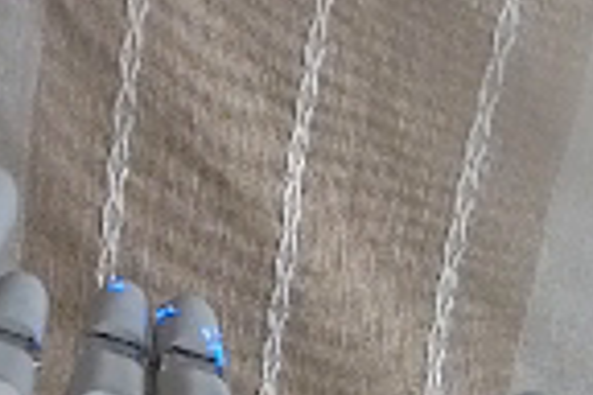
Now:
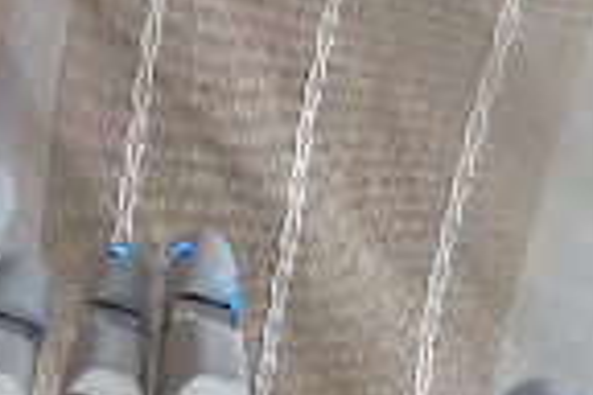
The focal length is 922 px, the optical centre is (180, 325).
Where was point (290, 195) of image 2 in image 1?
[284, 216]
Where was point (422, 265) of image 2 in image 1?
[426, 284]
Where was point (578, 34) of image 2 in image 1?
[580, 36]
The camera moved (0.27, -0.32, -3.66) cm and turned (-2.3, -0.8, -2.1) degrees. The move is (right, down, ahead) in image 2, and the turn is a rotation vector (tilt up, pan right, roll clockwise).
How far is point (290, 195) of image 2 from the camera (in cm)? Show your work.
Match in image 1: (284, 216)
Lens distortion: small, but non-square pixels can throw off triangulation
Estimated depth ≈ 57.2 cm
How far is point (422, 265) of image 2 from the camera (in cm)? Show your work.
Match in image 1: (426, 284)
Lens distortion: small
With the camera's turn undone = (426, 284) rotated by (2.3, 0.8, 2.1) degrees = (442, 256)
Shift in x = 442 - 422 = 20 px
Pixels from centre = 442 - 180 = 262 px
Depth = (focal length × move right - pixels from centre × move ahead) / shift = (922 × 0.27 - 262 × (-3.66)) / 20 = (248.94 - (-958.92)) / 20 = 1207.86 / 20 = 60.4 cm
